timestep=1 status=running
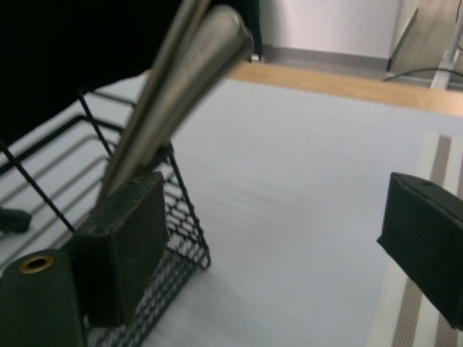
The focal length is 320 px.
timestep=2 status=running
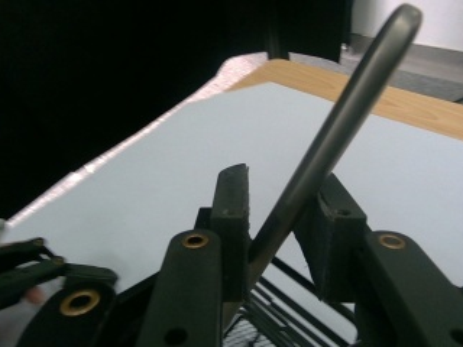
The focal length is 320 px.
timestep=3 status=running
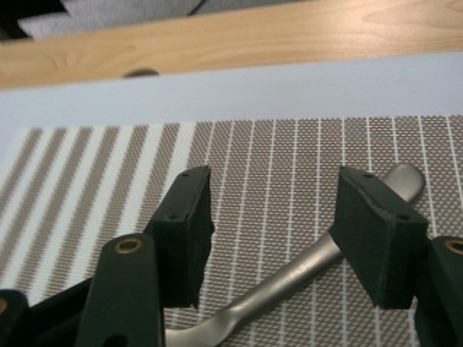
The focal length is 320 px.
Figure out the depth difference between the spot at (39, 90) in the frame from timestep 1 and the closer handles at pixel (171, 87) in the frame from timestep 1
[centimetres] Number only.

103.4

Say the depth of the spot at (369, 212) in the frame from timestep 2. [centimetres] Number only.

27.5

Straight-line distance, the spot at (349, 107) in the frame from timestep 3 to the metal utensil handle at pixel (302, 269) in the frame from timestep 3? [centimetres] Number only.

9.4

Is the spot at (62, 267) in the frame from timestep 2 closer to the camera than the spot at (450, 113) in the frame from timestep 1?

Yep.

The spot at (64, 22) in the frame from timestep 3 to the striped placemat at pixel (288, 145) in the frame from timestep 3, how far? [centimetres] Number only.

186.1

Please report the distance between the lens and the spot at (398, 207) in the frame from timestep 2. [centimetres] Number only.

27.2

